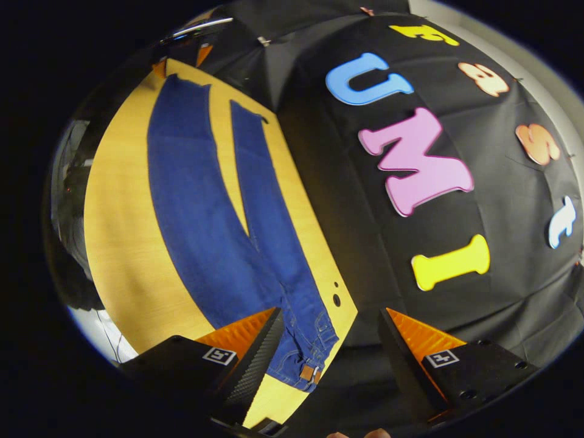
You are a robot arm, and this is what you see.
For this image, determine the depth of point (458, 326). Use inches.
about 17.2 in
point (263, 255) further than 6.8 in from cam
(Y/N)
Y
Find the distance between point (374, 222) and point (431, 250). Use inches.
about 8.8 in
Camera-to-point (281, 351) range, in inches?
about 11.2 in
